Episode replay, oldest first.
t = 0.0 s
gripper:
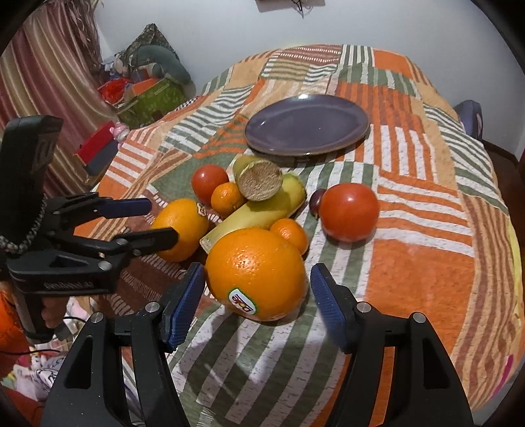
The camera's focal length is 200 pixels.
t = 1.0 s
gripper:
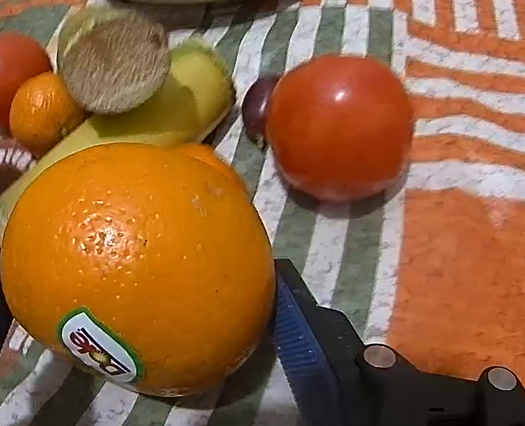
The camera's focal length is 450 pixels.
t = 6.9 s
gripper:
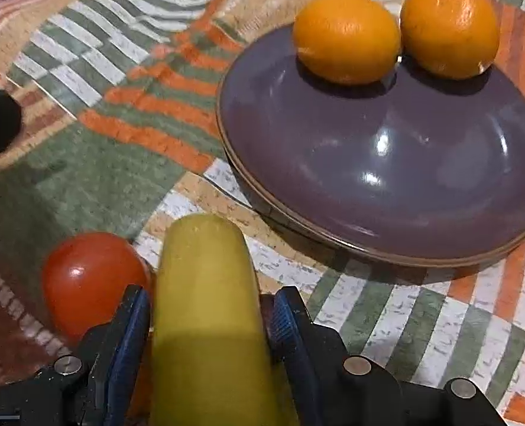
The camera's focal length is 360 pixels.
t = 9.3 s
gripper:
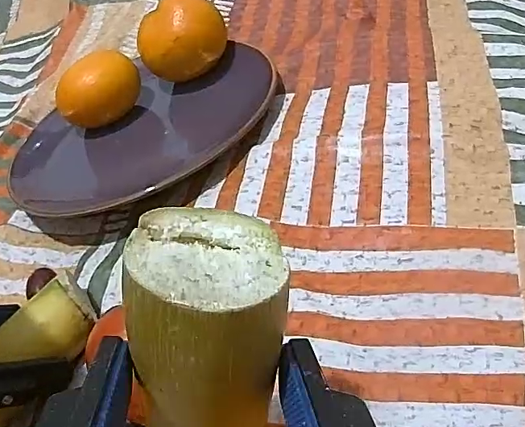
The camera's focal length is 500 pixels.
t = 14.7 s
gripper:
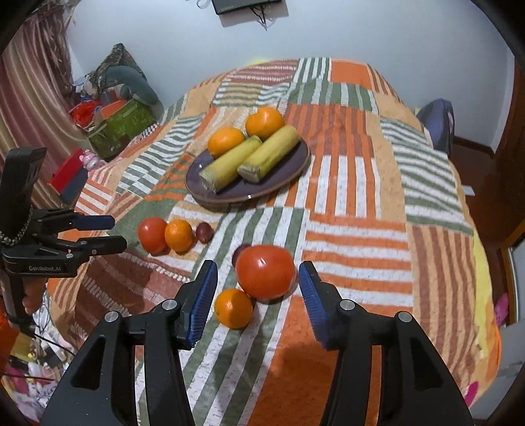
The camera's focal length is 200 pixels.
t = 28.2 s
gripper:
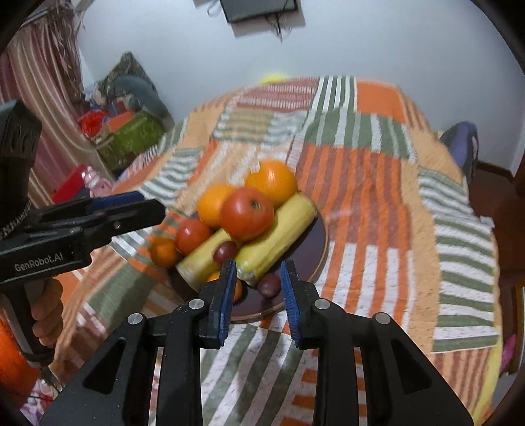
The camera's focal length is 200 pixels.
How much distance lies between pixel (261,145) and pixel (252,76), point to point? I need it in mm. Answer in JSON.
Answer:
{"value_mm": 967}
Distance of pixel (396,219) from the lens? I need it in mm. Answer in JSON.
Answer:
{"value_mm": 192}
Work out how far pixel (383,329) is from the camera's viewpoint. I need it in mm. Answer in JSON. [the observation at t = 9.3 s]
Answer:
{"value_mm": 188}
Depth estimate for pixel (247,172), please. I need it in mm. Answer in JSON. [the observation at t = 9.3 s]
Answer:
{"value_mm": 260}
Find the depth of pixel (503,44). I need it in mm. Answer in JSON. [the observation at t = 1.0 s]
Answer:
{"value_mm": 189}
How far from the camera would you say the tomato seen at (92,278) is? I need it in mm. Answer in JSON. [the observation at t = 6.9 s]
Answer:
{"value_mm": 121}
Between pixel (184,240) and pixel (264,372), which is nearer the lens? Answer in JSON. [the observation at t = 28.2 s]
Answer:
{"value": "pixel (264,372)"}
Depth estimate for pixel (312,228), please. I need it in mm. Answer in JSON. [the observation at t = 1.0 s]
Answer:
{"value_mm": 154}
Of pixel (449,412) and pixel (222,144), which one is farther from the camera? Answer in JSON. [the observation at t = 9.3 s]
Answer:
{"value": "pixel (222,144)"}
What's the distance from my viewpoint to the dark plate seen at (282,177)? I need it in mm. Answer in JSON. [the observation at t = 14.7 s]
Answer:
{"value_mm": 254}
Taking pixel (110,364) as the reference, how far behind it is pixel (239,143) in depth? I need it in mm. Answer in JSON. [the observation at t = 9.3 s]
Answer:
{"value_mm": 181}
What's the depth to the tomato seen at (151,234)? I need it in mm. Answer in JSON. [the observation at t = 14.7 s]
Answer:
{"value_mm": 220}
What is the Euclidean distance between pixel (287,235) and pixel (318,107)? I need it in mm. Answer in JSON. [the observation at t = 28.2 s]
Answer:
{"value_mm": 330}
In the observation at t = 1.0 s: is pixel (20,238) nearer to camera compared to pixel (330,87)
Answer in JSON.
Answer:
{"value": true}
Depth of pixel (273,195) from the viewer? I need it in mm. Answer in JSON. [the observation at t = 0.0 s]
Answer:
{"value_mm": 175}
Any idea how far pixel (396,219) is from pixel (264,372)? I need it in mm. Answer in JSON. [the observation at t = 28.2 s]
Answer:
{"value_mm": 207}
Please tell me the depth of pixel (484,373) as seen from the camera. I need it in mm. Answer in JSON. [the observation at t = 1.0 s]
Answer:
{"value_mm": 82}
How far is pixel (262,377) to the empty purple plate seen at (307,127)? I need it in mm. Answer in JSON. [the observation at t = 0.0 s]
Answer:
{"value_mm": 314}
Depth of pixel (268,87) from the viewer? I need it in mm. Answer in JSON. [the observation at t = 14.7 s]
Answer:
{"value_mm": 462}
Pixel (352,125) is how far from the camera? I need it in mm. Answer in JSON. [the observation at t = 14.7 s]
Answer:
{"value_mm": 330}
